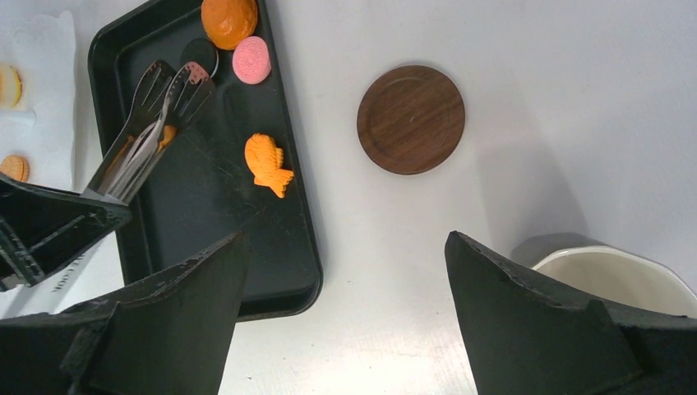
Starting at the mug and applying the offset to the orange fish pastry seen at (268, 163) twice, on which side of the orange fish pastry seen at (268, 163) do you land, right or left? Left.
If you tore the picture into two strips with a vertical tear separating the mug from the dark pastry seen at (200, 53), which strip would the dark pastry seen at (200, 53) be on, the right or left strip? Left.
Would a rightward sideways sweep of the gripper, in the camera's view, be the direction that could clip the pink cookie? No.
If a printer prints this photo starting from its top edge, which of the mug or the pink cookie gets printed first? The pink cookie.
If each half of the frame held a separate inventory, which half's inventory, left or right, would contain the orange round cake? Left.
